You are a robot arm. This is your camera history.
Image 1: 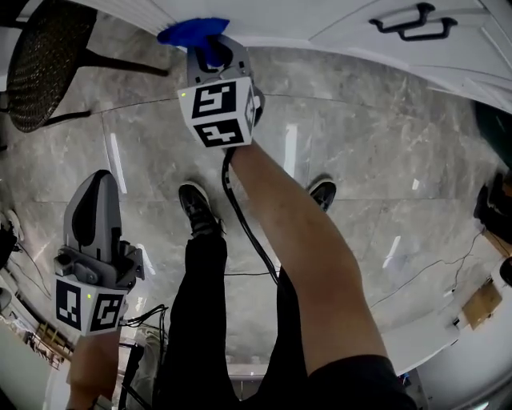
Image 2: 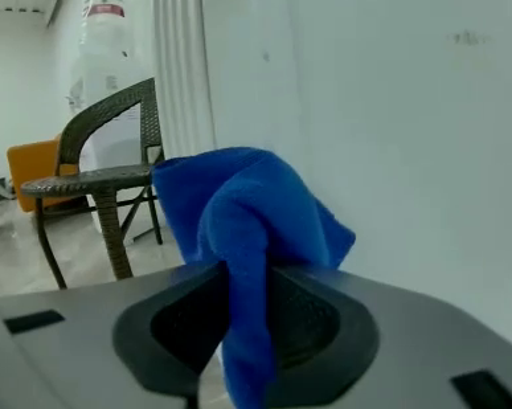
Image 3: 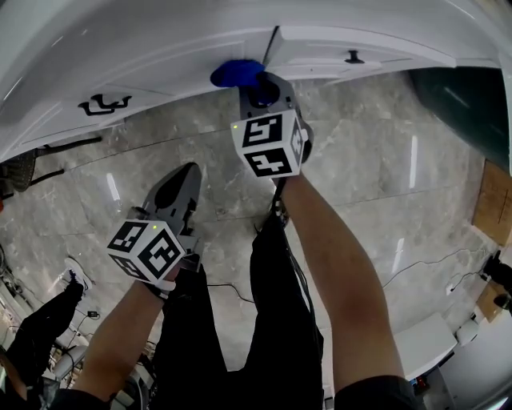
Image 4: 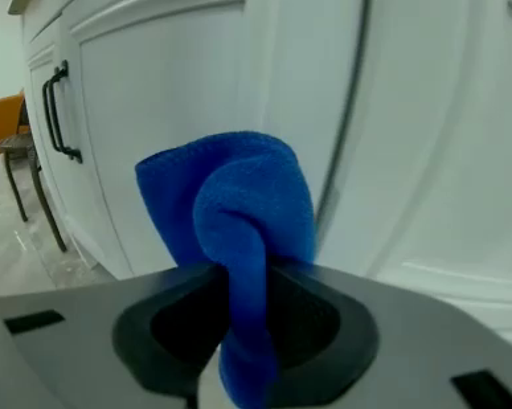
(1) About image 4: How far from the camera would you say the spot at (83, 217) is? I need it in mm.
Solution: 340
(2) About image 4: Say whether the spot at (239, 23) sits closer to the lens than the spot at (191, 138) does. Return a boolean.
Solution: True
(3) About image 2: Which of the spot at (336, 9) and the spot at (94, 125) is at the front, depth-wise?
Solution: spot at (336, 9)
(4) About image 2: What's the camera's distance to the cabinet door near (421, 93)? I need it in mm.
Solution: 60
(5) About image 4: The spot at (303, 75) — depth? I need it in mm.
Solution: 72
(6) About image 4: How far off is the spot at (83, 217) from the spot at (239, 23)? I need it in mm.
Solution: 455
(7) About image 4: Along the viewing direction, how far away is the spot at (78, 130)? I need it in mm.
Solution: 181
